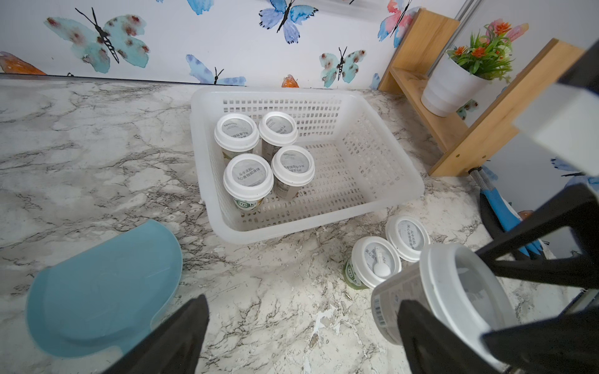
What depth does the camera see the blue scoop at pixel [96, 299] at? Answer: Roughly 247 millimeters from the viewpoint.
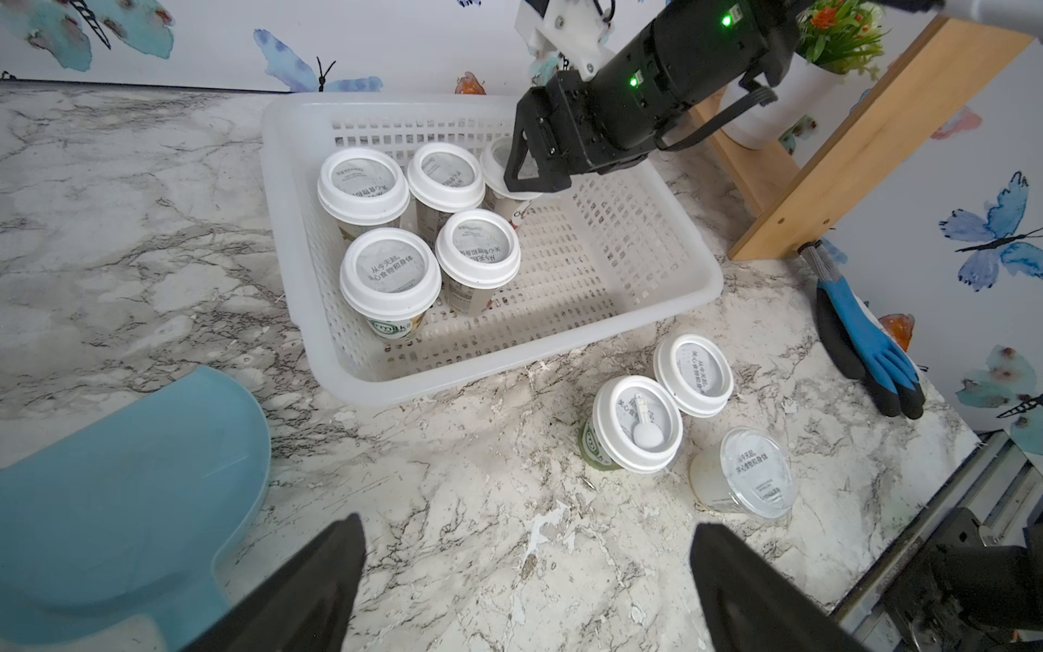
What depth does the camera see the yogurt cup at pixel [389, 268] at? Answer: Roughly 262 millimeters from the viewpoint.
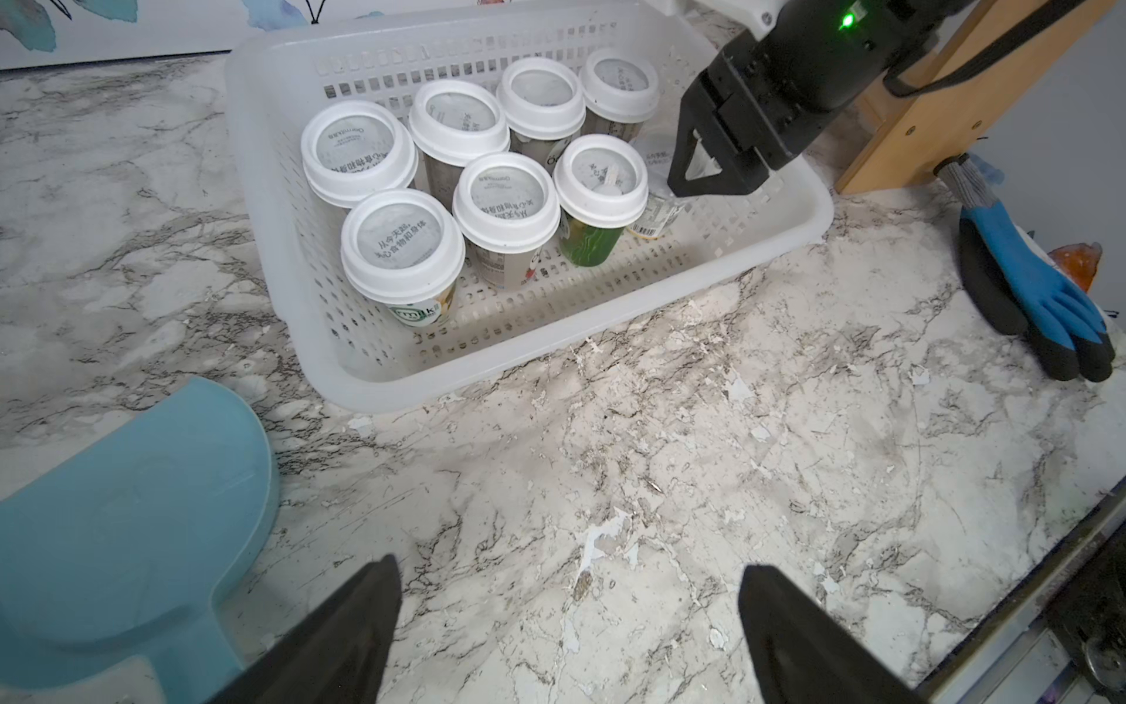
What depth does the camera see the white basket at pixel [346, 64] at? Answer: Roughly 281 millimeters from the viewpoint.
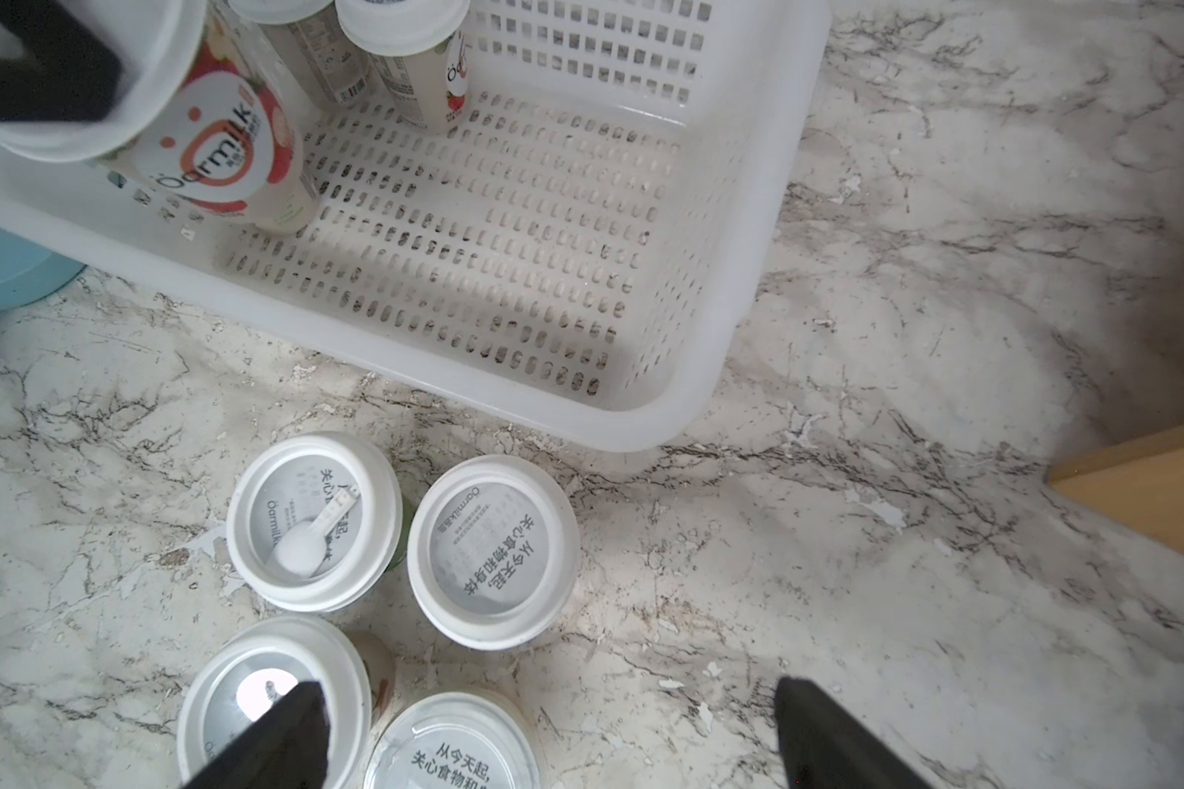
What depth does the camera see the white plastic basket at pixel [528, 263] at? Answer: Roughly 308 millimeters from the viewpoint.
